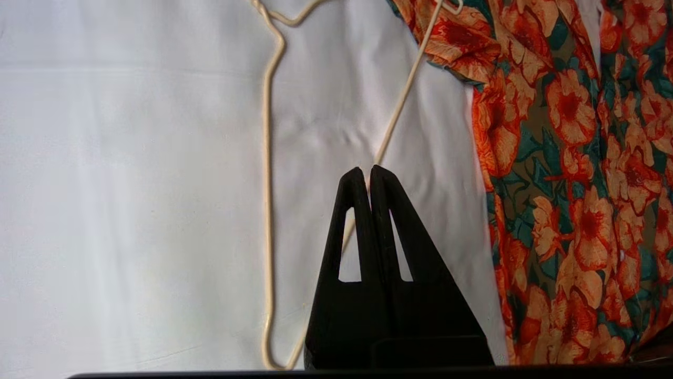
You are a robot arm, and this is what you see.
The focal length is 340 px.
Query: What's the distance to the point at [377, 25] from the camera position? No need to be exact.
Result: Approx. 11 inches.
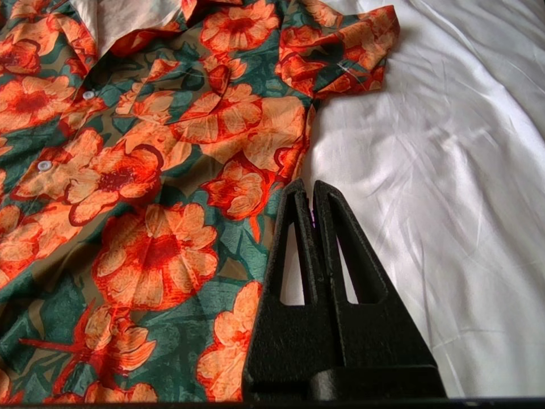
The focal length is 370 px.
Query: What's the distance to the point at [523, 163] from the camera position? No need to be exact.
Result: Approx. 13 inches.
